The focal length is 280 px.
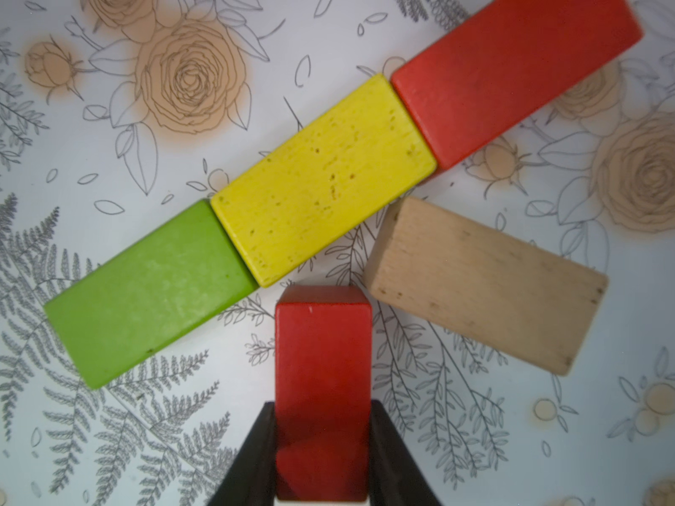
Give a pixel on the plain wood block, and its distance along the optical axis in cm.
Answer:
[483, 284], 8.4 cm

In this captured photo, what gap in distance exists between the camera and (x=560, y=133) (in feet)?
0.362

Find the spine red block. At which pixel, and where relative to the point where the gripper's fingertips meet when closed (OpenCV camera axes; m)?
(514, 74), offset (0.054, -0.096, -0.014)

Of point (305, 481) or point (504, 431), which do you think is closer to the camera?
point (305, 481)

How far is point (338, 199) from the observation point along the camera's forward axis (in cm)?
8.1

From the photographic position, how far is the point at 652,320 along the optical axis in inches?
4.49

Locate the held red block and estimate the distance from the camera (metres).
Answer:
(324, 345), 0.082 metres

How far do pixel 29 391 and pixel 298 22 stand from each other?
18.2 cm

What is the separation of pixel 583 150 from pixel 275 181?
0.369ft

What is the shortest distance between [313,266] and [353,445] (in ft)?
0.189

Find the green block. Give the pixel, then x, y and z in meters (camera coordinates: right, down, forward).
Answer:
[149, 294], at (-0.057, 0.012, 0.082)

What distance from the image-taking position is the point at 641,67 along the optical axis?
109 millimetres

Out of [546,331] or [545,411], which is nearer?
[546,331]

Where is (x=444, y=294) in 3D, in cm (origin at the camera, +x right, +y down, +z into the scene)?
(3.0, 1.1, 8.4)

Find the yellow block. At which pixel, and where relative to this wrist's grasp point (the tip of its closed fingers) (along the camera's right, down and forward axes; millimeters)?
(324, 179), offset (2, -71, -14)

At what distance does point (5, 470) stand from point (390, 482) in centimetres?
17.1

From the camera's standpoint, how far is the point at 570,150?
111 mm

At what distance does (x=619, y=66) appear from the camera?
10.9cm

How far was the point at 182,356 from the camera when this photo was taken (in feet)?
0.370

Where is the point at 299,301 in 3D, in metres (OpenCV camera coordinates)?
(-0.012, 0.013, 0.083)

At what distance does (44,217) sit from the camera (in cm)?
11.0
